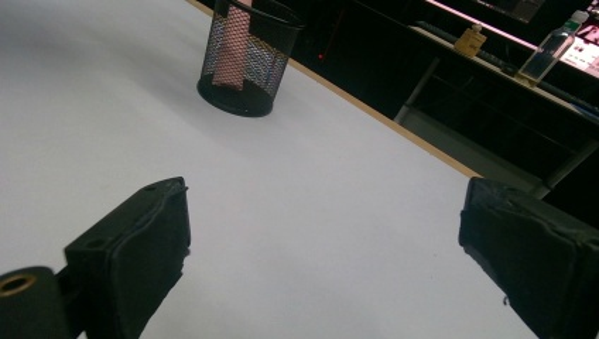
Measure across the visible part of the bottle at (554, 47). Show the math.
Real size ≈ 7.5 cm
Opposite edges: (544, 39), (561, 54)
Apparent size = √((561 - 544)² + (54 - 39)²) = 23 px
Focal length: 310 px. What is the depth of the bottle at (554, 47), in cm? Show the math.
Distance from the camera = focal length · real size / apparent size = 310 · 7.5 / 23 = 101.1 cm
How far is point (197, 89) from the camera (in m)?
0.319
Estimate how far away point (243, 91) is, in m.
0.297
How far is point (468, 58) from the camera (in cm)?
101.8
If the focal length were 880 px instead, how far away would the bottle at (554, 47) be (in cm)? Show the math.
Distance from the camera = focal length · real size / apparent size = 880 · 7.5 / 23 = 287.0 cm
